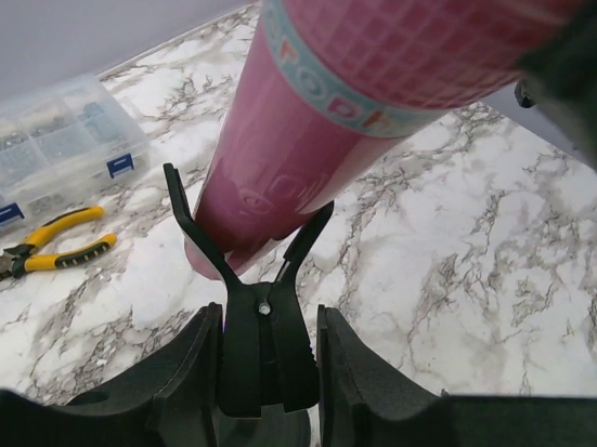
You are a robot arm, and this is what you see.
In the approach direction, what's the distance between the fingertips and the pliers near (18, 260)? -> Looks like 17.7 cm.
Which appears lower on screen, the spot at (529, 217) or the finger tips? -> In the 2D image, the finger tips appear lower than the spot at (529, 217).
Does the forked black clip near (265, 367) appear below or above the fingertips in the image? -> In the image, the forked black clip near (265, 367) is below the fingertips.
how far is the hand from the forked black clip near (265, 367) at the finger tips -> Around 2.4 cm, I'd say.
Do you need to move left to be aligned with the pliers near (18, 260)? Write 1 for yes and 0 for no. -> 1
